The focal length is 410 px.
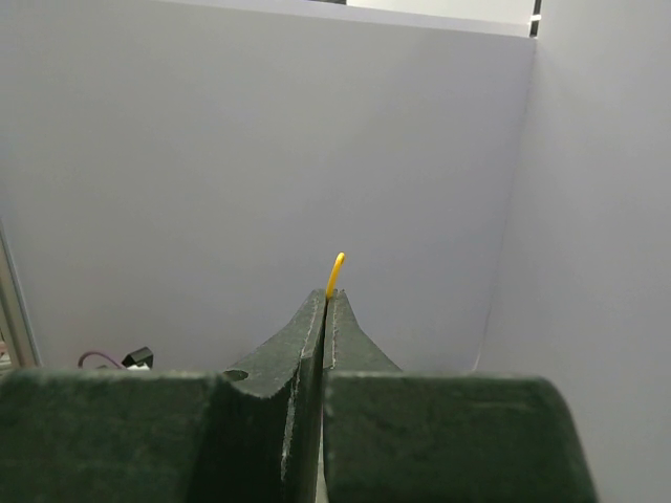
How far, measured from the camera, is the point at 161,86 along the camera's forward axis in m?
0.676

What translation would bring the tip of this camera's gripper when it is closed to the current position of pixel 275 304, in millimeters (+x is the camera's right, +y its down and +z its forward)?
(-139, 98, 723)

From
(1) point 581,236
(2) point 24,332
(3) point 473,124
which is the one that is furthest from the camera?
(3) point 473,124

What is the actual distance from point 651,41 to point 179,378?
2.865 ft

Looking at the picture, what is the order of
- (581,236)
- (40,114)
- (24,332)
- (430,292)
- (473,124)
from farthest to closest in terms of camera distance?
1. (430,292)
2. (473,124)
3. (581,236)
4. (24,332)
5. (40,114)

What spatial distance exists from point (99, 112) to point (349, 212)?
47.8cm

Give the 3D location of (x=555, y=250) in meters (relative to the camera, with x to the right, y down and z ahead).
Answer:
(0.451, 0.003, 0.874)

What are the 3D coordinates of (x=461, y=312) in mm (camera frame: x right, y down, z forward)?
(307, 164, 1069)

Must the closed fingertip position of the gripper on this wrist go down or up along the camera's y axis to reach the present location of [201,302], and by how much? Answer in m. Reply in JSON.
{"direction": "down", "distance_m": 0.087}

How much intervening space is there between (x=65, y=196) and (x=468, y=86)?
2.587ft

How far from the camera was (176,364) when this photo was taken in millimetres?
841

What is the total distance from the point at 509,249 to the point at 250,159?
0.652 meters

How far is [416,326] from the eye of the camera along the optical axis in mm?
1029

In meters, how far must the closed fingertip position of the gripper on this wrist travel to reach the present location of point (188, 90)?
0.664

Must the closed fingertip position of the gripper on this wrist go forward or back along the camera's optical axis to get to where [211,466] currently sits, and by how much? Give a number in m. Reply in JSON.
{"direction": "back", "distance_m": 0.115}

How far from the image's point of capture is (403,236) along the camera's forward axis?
0.928m

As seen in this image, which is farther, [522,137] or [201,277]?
[522,137]

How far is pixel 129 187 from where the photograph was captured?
0.711 metres

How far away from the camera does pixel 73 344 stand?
2.524ft

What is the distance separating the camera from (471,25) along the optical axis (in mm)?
823

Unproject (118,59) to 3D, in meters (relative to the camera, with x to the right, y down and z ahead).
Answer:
(-0.356, -0.301, 0.645)

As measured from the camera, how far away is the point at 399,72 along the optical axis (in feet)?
2.626

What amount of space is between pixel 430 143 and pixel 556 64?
29.5cm

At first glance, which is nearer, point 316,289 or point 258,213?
point 258,213

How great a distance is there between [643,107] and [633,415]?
21.21 inches

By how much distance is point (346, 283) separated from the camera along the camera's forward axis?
3.010ft

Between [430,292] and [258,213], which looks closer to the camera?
[258,213]
